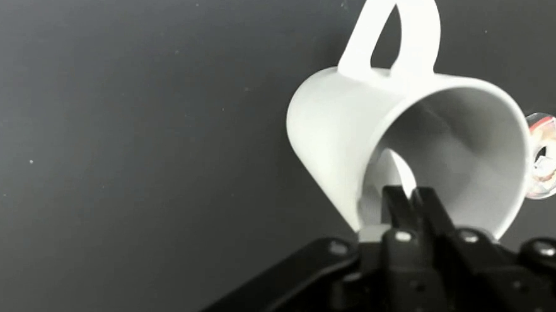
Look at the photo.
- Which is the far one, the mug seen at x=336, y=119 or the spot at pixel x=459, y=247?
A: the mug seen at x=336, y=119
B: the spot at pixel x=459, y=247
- A
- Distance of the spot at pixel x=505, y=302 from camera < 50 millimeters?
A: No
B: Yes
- A
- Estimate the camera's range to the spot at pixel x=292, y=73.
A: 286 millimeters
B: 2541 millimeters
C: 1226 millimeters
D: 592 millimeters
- A
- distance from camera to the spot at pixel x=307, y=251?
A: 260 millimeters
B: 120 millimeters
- B
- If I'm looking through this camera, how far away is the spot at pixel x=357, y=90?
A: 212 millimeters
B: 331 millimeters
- A
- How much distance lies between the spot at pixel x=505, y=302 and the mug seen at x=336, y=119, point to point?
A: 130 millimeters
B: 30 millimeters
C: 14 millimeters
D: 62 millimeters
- A
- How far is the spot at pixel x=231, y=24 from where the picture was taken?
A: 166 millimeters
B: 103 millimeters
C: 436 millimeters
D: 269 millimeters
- D
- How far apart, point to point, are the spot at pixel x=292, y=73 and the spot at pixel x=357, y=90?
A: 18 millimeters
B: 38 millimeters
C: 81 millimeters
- C
